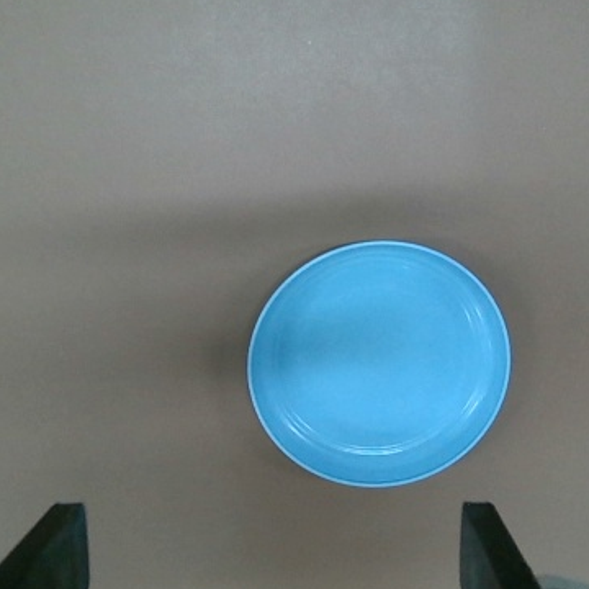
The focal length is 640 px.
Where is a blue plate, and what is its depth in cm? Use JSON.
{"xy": [382, 347], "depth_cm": 49.1}
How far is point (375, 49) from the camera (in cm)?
44.2
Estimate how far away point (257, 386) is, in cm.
47.9
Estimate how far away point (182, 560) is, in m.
0.536
